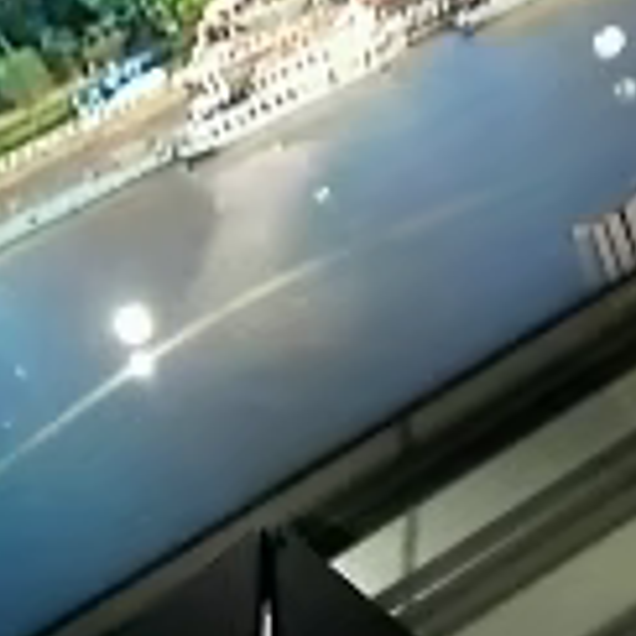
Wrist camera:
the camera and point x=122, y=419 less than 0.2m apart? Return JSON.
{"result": false}

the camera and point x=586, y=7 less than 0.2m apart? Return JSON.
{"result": false}

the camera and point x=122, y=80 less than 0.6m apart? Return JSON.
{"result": true}

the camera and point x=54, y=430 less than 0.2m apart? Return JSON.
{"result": false}

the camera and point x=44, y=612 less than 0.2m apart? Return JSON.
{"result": false}

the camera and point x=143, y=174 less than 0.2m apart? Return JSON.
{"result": false}

